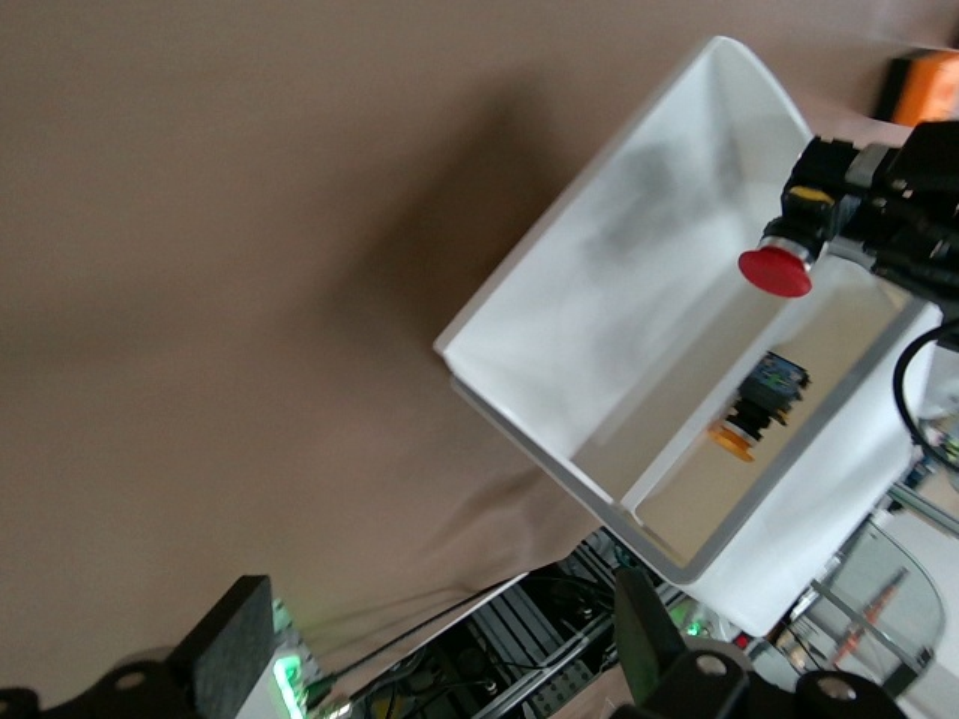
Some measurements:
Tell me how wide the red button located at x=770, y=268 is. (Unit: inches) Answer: about 1.1 inches
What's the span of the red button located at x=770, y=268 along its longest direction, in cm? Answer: about 4.4 centimeters
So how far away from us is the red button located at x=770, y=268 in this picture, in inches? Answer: about 13.6 inches
